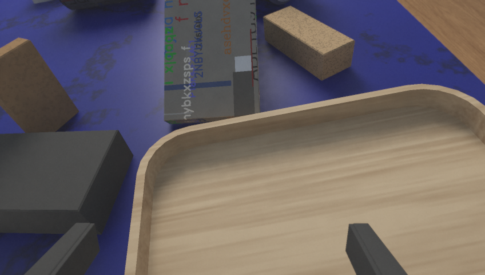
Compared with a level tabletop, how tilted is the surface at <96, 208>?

90°.

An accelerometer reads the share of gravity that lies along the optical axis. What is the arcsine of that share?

47°.

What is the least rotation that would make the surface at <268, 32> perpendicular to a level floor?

0°.

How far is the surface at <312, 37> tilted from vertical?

90°.

